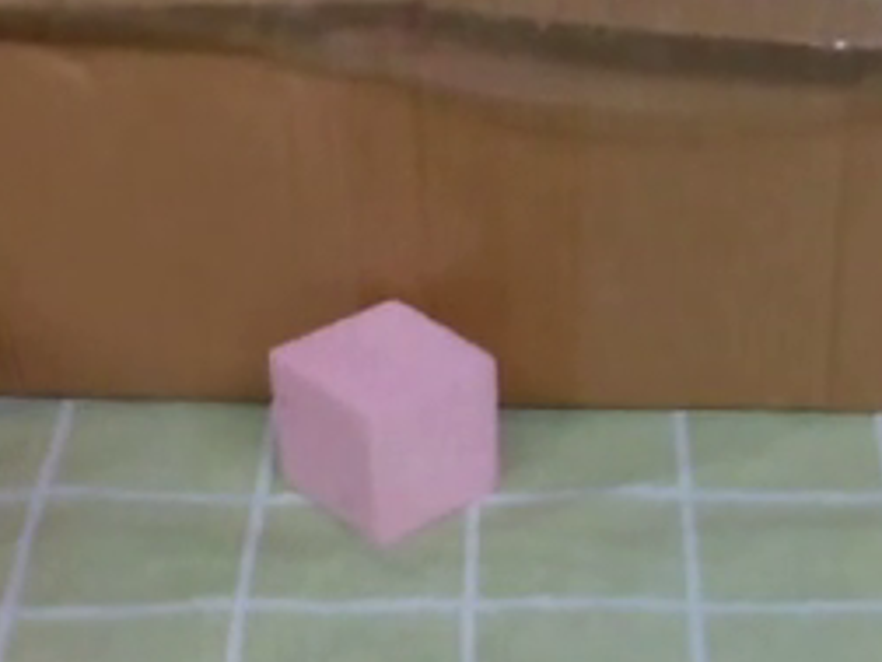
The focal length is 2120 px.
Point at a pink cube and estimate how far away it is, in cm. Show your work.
Pixel: (383, 397)
Edge pixels: (282, 468), (496, 373)
Size in the image = √((496 - 282)² + (468 - 373)²) = 234 px
Real size ≈ 5.4 cm
Distance from the camera = focal length · real size / size in the image = 2120 · 5.4 / 234 = 48.9 cm
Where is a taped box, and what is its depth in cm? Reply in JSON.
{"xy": [624, 64], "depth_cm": 44.9}
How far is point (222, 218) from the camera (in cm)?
47.5
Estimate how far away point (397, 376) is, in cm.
46.6
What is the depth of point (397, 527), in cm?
47.4
